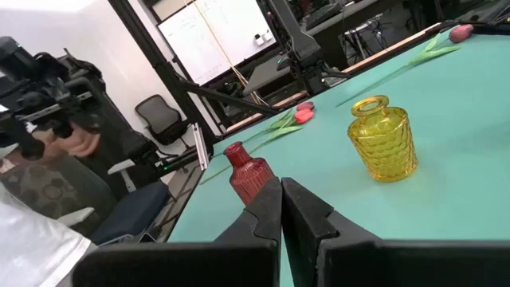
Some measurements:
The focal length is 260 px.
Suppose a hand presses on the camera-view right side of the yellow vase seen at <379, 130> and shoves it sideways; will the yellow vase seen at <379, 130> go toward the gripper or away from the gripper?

toward the gripper

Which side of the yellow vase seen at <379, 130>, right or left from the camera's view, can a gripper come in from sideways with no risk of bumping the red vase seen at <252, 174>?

right

